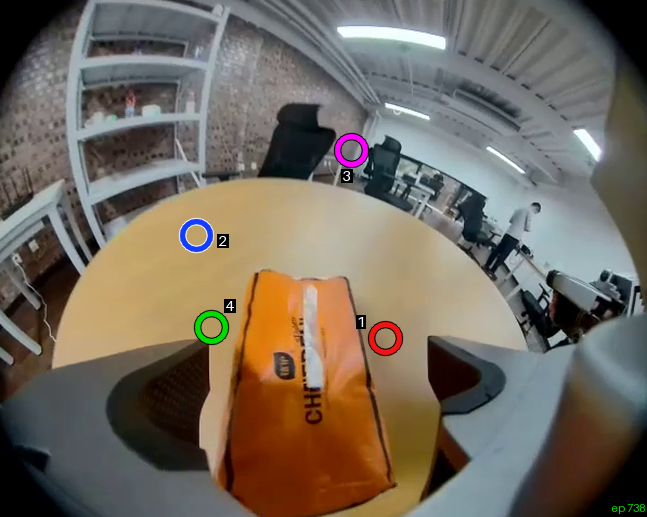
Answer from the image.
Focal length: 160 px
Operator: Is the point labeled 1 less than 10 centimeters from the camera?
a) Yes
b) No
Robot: b) No
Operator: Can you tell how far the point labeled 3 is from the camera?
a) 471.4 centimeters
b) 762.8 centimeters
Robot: a) 471.4 centimeters
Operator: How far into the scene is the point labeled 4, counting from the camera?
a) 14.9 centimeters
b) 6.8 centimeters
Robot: a) 14.9 centimeters
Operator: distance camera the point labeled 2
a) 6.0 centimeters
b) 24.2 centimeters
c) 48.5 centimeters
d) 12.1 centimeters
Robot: b) 24.2 centimeters
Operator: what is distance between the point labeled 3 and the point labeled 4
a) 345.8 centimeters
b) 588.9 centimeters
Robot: b) 588.9 centimeters
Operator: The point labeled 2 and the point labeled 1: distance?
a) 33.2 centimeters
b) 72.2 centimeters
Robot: a) 33.2 centimeters
